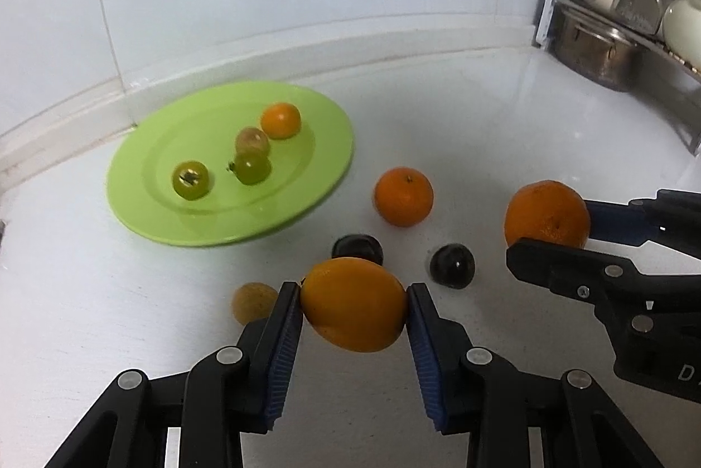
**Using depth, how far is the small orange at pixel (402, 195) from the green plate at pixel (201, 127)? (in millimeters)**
Just about 215mm.

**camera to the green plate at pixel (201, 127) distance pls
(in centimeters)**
I'd say 30.9cm.

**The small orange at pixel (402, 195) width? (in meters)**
About 0.040m across.

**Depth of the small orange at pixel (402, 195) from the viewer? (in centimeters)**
The camera is 22.0cm from the small orange at pixel (402, 195).

